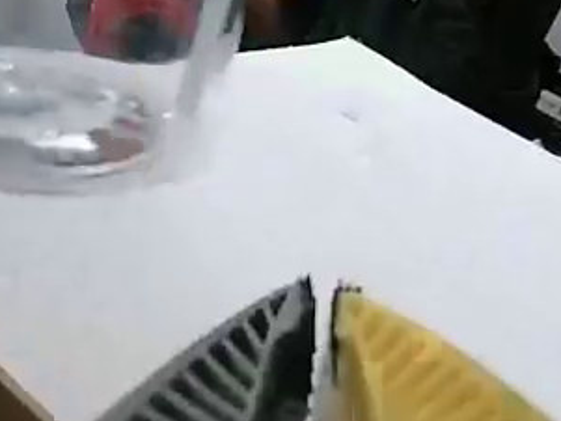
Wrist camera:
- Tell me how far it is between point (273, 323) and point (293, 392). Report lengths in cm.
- 1.0 centimetres.
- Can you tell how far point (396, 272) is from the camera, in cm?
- 49.0 centimetres.
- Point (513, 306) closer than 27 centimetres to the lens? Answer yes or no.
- No.
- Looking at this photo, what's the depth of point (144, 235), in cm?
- 48.3 centimetres.
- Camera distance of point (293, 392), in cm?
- 11.3 centimetres.
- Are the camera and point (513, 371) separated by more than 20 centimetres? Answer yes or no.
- Yes.
